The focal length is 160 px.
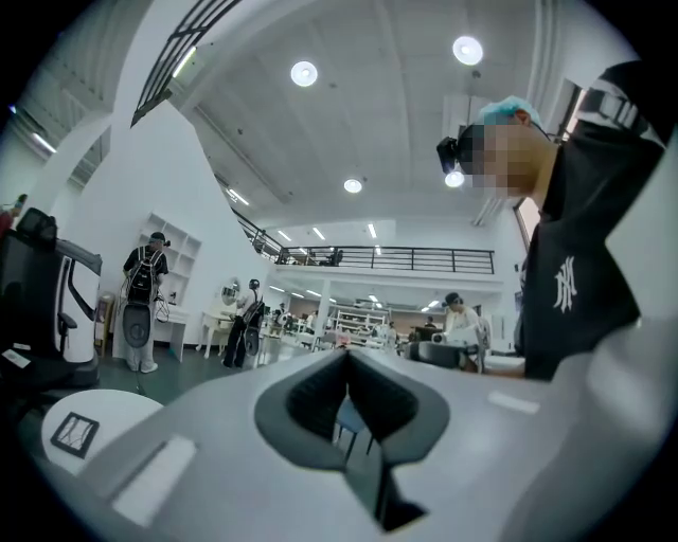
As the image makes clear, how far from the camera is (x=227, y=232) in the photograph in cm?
274.2

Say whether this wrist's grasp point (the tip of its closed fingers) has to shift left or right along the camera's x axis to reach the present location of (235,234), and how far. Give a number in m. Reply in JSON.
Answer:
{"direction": "left", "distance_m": 2.313}

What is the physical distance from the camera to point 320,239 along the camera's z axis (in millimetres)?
8633

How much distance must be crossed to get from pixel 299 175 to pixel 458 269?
635.6 cm

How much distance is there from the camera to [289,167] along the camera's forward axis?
16.361ft

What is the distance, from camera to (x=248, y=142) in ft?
12.782

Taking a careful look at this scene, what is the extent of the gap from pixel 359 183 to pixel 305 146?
2162mm

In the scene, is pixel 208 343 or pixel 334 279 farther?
pixel 334 279

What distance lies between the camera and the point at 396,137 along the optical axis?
351.7 cm

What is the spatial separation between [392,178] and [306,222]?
3.785 metres

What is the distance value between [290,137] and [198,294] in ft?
15.954

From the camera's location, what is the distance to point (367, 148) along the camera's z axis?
4.059m

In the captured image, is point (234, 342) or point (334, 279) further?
point (334, 279)

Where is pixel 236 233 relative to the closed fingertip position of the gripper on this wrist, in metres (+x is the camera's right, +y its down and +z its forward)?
(-2.306, -0.844, 2.886)

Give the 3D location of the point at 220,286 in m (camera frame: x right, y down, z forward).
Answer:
(-2.497, 0.329, 2.755)

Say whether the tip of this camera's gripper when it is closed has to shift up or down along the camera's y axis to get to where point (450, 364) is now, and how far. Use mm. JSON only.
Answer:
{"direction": "down", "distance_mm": 66}

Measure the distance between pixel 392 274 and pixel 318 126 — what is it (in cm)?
478.2

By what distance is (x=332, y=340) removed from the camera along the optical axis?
15.658ft

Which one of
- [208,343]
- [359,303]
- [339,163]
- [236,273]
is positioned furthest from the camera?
[359,303]

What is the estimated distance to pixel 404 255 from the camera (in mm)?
5014

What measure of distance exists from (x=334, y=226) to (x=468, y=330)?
742.9 cm

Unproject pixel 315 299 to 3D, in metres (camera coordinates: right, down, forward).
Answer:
(-1.518, 1.528, 8.231)

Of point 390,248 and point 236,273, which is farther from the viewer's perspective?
point 390,248

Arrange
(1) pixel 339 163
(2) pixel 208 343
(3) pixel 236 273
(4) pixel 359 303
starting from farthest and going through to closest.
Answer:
(4) pixel 359 303
(1) pixel 339 163
(3) pixel 236 273
(2) pixel 208 343

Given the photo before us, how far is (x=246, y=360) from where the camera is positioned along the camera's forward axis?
2681mm

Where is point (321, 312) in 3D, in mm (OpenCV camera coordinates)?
(-723, 1379, 5000)

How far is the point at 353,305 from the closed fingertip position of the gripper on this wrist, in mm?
7496
